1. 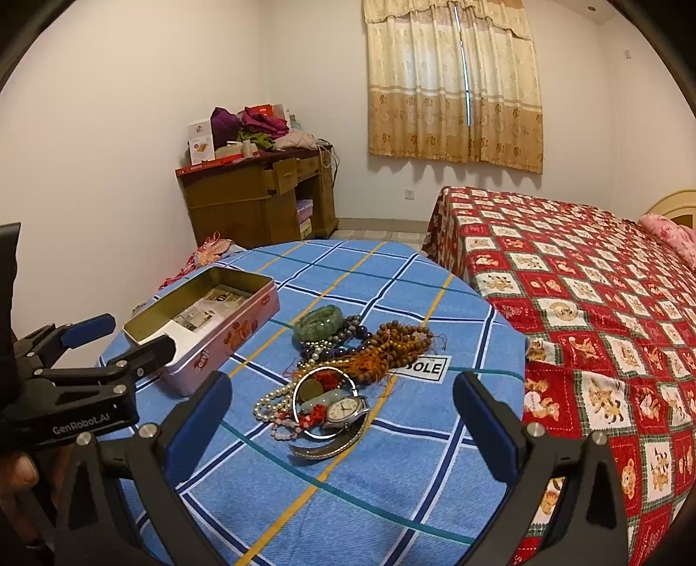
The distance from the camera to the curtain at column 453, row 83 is 1.4 m.
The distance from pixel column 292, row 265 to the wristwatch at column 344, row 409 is 0.3 m.
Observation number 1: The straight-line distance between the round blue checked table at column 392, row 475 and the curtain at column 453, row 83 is 2.3 m.
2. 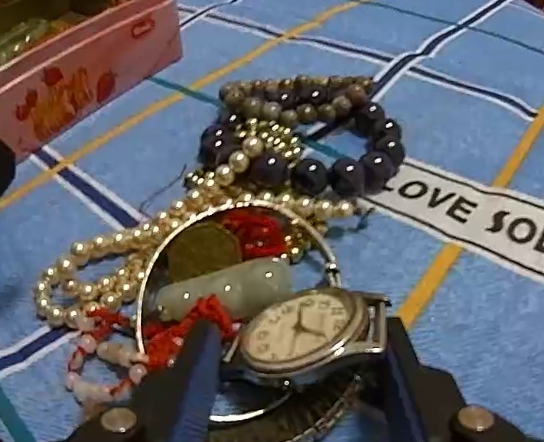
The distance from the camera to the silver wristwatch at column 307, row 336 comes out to 0.1 m.
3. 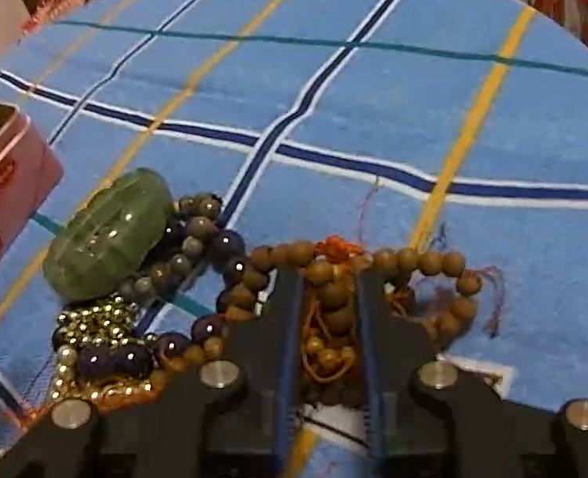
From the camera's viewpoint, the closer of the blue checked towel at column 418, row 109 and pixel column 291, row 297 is pixel column 291, row 297.
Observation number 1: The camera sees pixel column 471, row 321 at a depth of 0.3 m.
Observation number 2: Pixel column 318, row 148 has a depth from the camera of 0.2 m.
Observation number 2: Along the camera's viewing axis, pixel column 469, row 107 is 0.2 m out.
